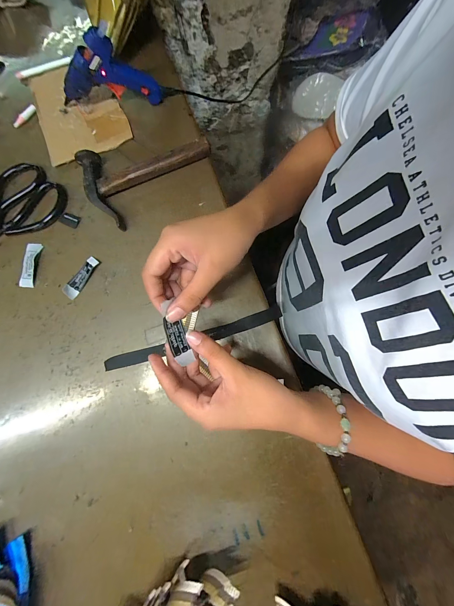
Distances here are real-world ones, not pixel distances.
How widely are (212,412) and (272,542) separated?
213 mm

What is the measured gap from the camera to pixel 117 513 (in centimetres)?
31.1

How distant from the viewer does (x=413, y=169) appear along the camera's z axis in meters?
0.147

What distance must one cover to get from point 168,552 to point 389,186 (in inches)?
16.82

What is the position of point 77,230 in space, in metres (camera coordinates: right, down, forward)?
(-0.217, -0.108, 0.346)

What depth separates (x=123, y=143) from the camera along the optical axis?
35.4cm

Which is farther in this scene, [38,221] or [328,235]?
[38,221]

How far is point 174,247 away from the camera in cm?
19.7

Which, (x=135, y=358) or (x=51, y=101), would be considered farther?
(x=51, y=101)

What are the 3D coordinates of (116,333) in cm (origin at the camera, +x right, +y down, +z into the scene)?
(-14.8, 3.8, 33.0)

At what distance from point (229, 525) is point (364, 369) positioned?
0.837 ft

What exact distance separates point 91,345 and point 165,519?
22.5 centimetres

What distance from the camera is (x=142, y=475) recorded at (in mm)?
317

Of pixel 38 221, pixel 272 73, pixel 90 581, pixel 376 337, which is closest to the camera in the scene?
pixel 376 337

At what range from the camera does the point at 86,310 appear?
1.096 feet

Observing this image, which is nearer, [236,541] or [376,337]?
[376,337]

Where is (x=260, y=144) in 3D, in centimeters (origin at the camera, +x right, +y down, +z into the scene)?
(9.4, -44.8, 64.7)

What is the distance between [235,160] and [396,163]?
61.8 centimetres

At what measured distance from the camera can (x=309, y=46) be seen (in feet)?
1.747

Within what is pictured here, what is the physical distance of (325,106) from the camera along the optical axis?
571 millimetres

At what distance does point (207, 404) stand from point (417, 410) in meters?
0.157

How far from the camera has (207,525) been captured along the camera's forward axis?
306mm

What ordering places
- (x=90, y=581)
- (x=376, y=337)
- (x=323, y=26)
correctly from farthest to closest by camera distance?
(x=323, y=26) → (x=90, y=581) → (x=376, y=337)
